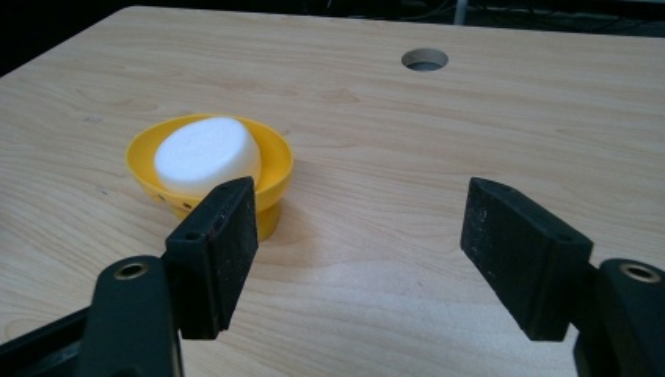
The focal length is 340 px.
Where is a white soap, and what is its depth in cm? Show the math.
Location: (209, 154)
Edges: (155, 169), (255, 144)
Apparent span = √((255 - 155)² + (169 - 144)²) = 103 px
Physical span ≈ 6.3 cm
Depth = focal length · physical span / apparent span = 340 · 6.3 / 103 = 20.8 cm
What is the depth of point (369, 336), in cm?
19.1
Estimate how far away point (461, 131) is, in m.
0.29
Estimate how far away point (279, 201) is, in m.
0.26
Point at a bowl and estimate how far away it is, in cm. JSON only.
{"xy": [273, 161], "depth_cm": 23.0}
